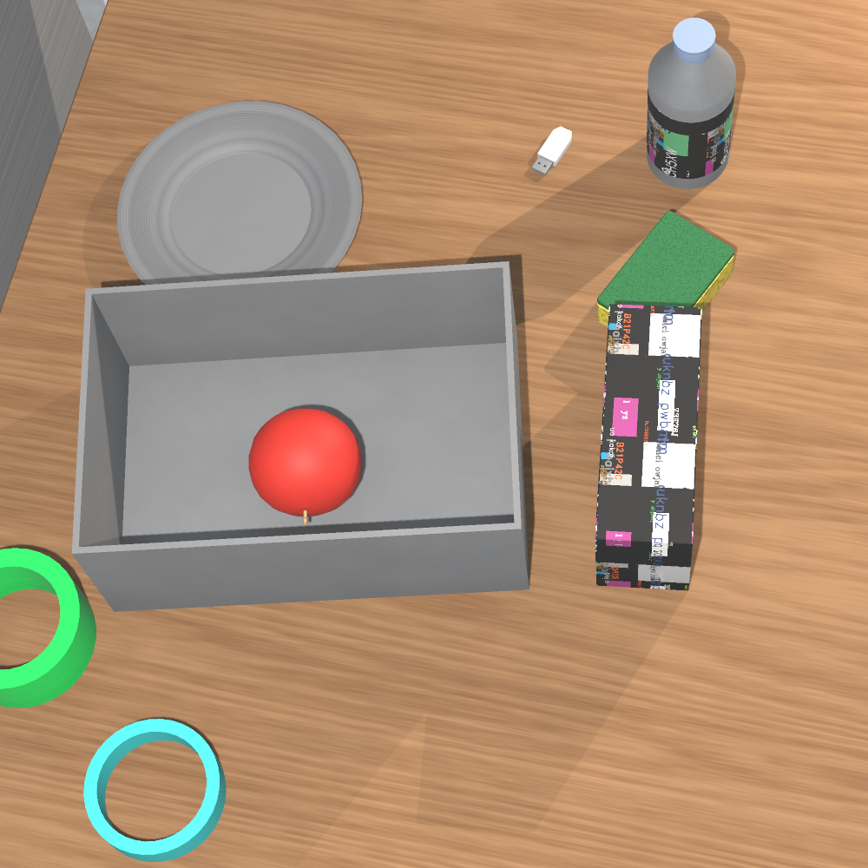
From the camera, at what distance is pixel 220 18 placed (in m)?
1.630

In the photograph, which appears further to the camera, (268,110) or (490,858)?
(268,110)

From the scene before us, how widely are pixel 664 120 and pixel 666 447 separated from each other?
0.265 meters

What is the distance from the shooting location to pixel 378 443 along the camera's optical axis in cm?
145.8

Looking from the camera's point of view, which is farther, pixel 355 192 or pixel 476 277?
pixel 355 192

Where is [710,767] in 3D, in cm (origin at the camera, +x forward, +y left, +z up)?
(134.2, -18.8, -22.7)

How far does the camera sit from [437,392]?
147.1cm

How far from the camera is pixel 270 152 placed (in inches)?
61.66

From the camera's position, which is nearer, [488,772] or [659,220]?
[488,772]

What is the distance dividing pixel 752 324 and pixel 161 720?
521mm

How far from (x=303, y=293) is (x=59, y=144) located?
0.313 meters

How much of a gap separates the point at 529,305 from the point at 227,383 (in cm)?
23.6

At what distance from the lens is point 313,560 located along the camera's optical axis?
1.340 m

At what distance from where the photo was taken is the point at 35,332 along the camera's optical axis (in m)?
1.525

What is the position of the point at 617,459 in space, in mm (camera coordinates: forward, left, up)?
(1338, -124, -17)

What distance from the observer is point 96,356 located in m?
1.400

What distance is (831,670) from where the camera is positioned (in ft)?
4.469
